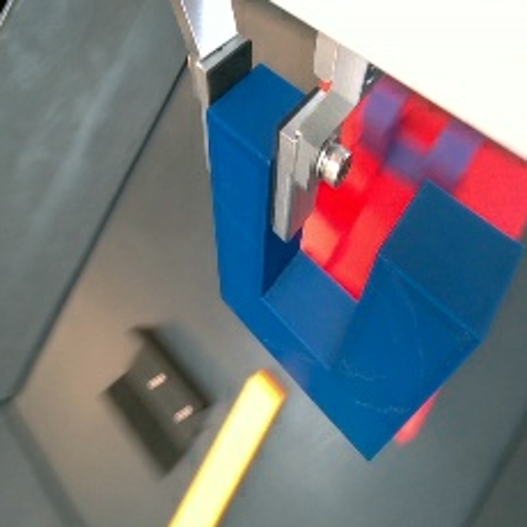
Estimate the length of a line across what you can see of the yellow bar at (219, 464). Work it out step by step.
Physical size ≈ 4.3 cm
Opposite edges: (207, 458), (241, 477)
Size in pixels = √((241 − 207)² + (477 − 458)²) = 39 px
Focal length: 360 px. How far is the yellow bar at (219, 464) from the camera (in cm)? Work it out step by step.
Distance from the camera = focal length × physical size ÷ size in pixels = 360 × 4.3 ÷ 39 = 39.7 cm
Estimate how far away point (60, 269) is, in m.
0.541
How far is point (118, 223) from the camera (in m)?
0.545
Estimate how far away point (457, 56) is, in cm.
6.3
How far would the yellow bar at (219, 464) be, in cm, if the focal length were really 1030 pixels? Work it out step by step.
Distance from the camera = focal length × physical size ÷ size in pixels = 1030 × 4.3 ÷ 39 = 113.6 cm
